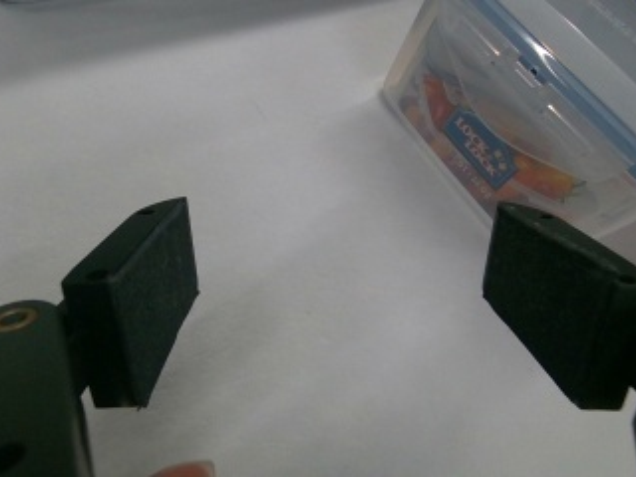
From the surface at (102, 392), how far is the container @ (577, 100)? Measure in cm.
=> 15.2
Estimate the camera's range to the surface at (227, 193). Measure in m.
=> 0.161
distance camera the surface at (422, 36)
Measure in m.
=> 0.175
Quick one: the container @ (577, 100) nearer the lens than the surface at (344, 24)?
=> yes
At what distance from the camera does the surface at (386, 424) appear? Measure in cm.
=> 13.7
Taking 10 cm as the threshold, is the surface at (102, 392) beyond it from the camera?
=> no
